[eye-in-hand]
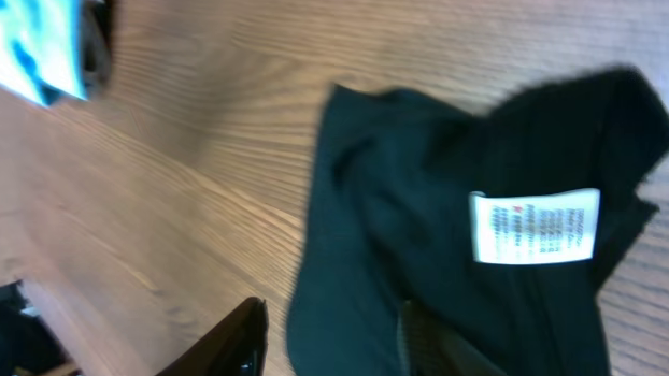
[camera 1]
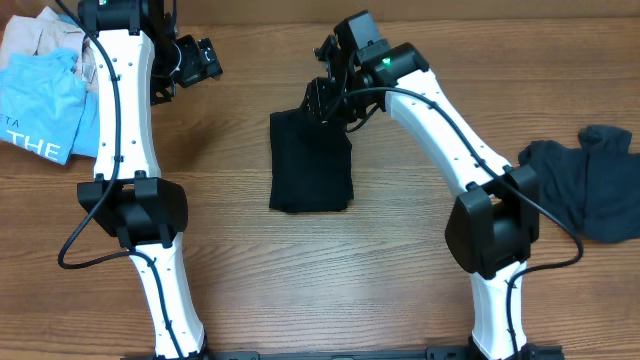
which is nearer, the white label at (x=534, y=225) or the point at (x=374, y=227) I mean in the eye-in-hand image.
The white label at (x=534, y=225)
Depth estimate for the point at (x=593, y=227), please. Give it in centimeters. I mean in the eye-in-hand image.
17.3 cm
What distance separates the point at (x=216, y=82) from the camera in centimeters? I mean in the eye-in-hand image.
32.2 cm
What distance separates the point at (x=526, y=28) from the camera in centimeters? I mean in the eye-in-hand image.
18.6 cm
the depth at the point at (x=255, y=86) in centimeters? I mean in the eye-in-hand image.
29.6 cm
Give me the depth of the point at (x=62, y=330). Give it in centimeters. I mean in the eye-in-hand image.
59.5 cm
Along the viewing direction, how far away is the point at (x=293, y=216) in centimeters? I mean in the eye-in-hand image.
28.7 cm
